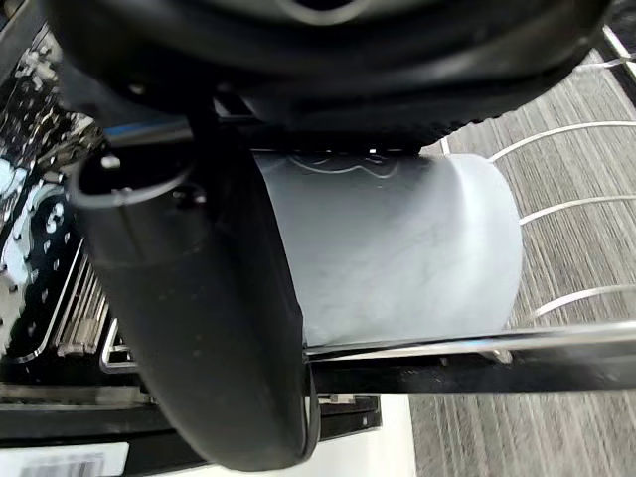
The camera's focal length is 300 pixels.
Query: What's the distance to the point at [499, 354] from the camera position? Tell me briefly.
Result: Close to 3.6 inches.
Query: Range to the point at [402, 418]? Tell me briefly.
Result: Its depth is about 19.9 inches.
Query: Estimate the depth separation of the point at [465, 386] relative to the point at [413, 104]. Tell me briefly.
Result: The point at [465, 386] is farther by 1.7 inches.
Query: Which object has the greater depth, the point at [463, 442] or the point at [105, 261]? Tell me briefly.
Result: The point at [463, 442] is deeper.
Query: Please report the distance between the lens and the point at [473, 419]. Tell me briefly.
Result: The depth is 19.2 inches.
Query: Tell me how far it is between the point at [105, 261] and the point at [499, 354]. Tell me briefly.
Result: ~4.0 inches
